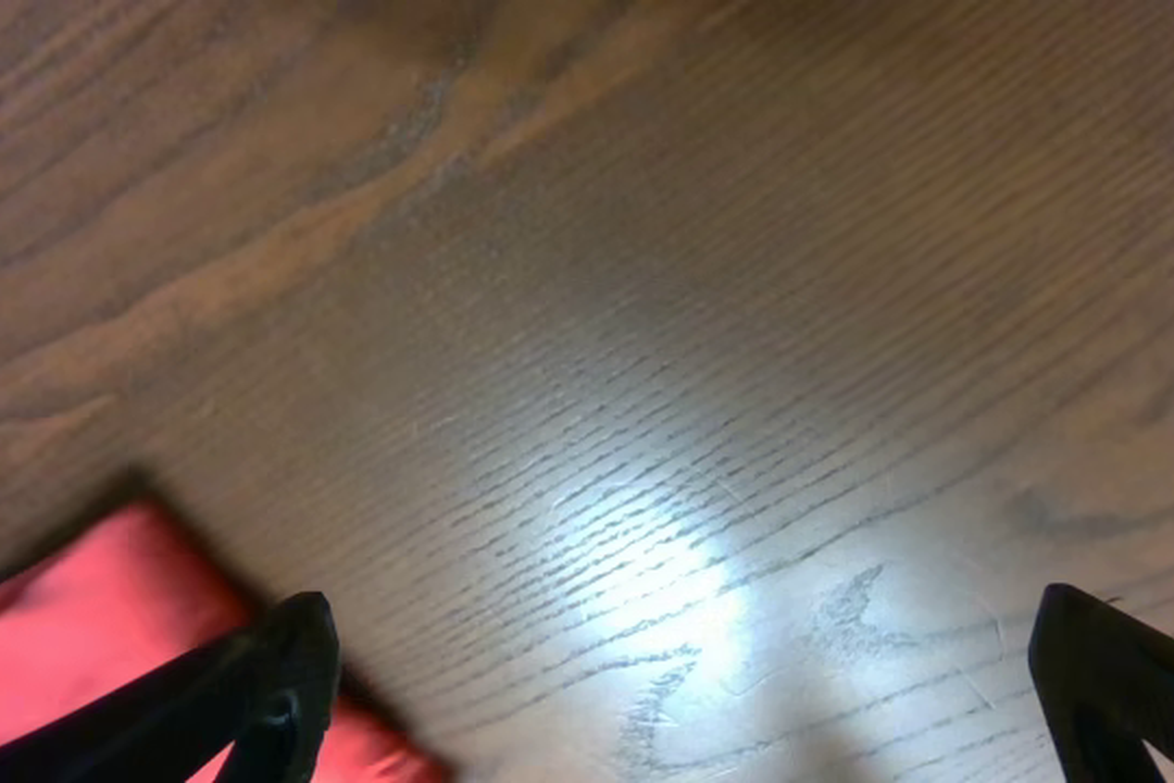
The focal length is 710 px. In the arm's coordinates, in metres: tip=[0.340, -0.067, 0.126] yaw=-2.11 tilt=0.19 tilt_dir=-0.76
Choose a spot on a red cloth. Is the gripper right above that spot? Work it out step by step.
Red cloth: pixel (103, 612)
Going straight down, the gripper lands at: (662, 393)
Gap right in the image ≈ -0.196 m
Gap up in the image ≈ -0.078 m
Image right, in the arm's axes = (cos(yaw), sin(yaw)) = (cos(-2.11), sin(-2.11)) = (-0.513, -0.858)
Image up, in the arm's axes = (-sin(yaw), cos(yaw)) = (0.858, -0.513)
Move = gap right · image right + gap up · image up = -0.196 · (-0.513, -0.858) + (-0.078) · (0.858, -0.513) = (0.034, 0.208) m
New position = tip + move = (0.340, -0.067) + (0.034, 0.208) = (0.374, 0.141) m
Length of the move = √(0.034² + 0.208²) = 0.211 m
Lined up (within 0.02 m)? 0.211 ≥ 0.02, so no
